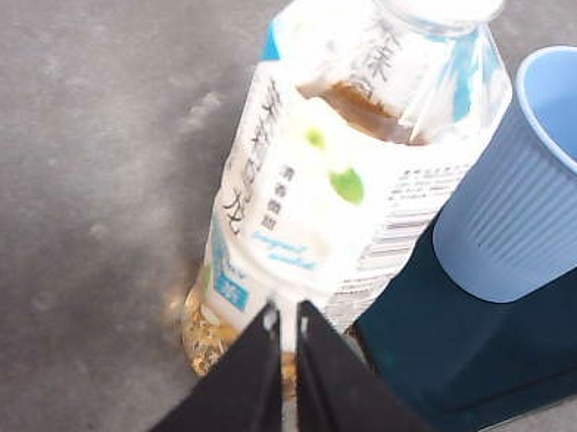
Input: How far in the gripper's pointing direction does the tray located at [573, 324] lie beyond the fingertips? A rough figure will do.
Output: 182 mm
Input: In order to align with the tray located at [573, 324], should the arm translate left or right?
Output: right
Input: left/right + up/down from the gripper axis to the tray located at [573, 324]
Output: right: 141 mm; down: 123 mm
